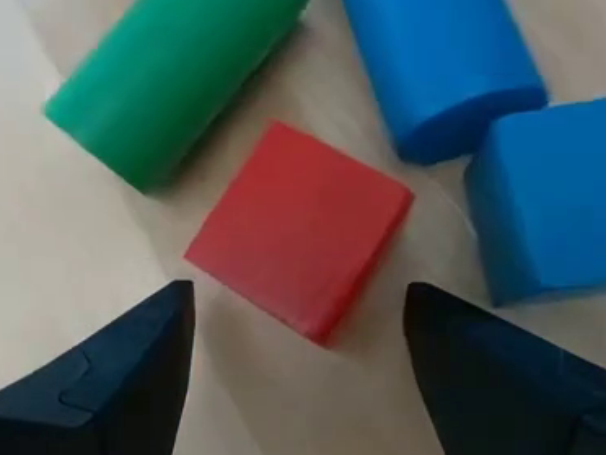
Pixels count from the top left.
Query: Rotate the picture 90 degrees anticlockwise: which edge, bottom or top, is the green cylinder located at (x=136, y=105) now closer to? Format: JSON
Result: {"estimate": "bottom"}
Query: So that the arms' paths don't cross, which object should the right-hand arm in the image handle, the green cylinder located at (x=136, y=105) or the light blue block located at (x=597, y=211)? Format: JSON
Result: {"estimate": "the light blue block"}
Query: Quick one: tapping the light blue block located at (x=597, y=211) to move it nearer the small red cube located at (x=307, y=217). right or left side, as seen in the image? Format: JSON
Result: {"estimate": "right"}
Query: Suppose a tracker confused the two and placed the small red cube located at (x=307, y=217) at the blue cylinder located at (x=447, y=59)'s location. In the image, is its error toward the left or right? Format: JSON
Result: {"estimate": "right"}
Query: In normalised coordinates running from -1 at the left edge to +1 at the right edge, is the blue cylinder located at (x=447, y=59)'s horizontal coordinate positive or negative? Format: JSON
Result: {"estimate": "positive"}
